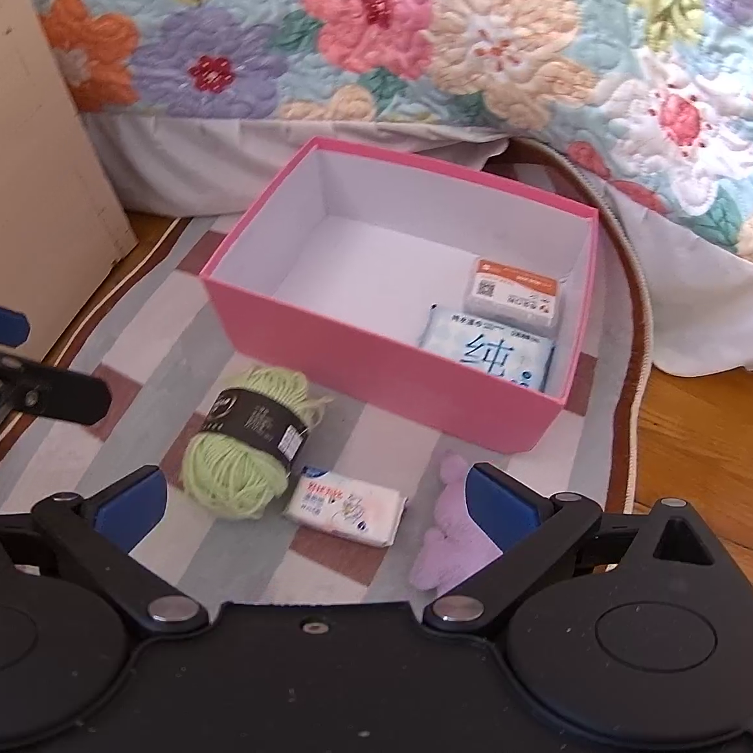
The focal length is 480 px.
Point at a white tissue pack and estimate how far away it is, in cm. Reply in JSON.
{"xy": [349, 504], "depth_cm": 34.5}
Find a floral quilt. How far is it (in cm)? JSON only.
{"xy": [447, 28], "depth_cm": 32.2}
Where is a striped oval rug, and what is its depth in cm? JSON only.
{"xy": [162, 365], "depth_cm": 45.5}
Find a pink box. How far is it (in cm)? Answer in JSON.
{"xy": [382, 388], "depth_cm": 37.6}
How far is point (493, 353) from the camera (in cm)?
39.9
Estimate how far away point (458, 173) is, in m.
0.406
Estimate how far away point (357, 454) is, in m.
0.390
